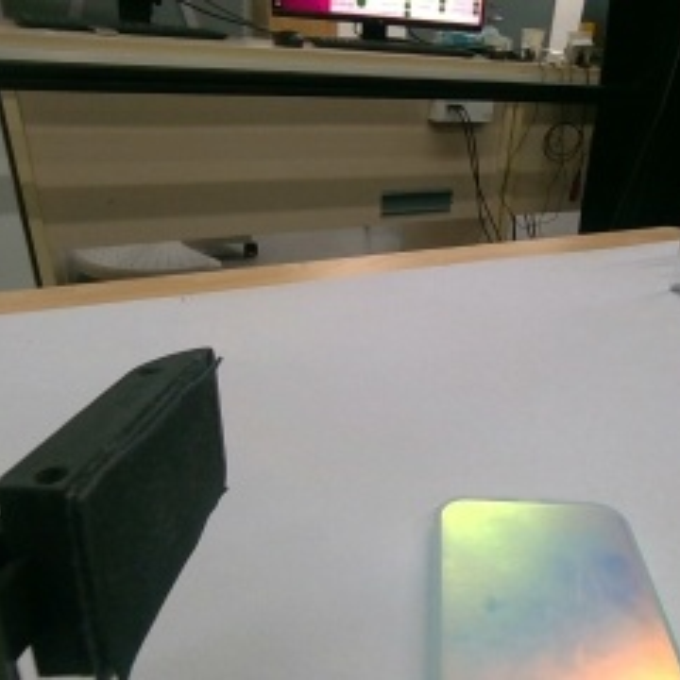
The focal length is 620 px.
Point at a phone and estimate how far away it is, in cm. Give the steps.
Pixel: (548, 616)
Opposite edges: (440, 589), (653, 589)
Size in pixels = 653 - 440 = 213 px
Real size: about 7.5 cm
Distance = focal length * real size / size in pixels = 620 * 7.5 / 213 = 21.8 cm
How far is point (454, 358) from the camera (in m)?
0.36
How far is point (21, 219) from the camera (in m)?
1.22
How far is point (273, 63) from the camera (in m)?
1.30
